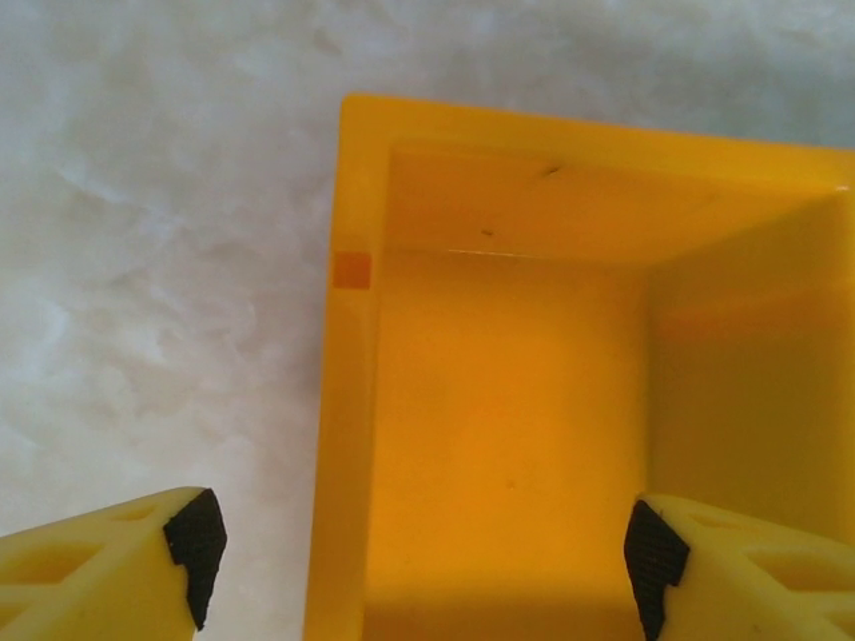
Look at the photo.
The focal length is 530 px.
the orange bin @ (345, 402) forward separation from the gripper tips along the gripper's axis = 1 centimeter.
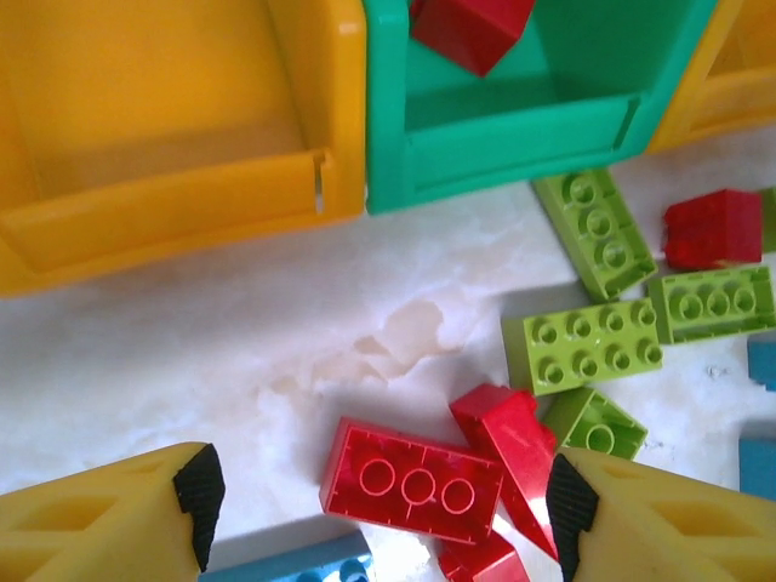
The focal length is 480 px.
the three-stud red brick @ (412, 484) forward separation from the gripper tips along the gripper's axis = 6 centimeters.
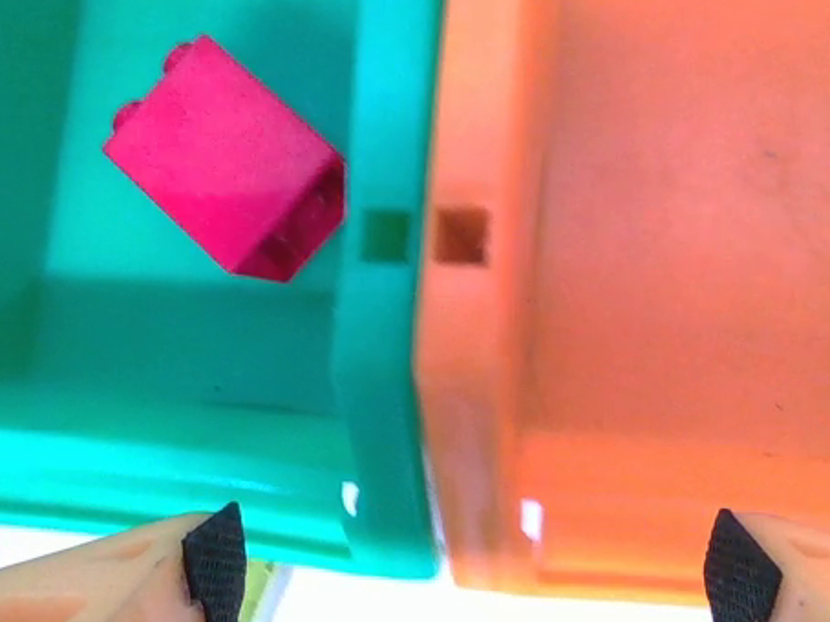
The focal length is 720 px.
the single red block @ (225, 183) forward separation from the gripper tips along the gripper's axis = 6 centimeters.
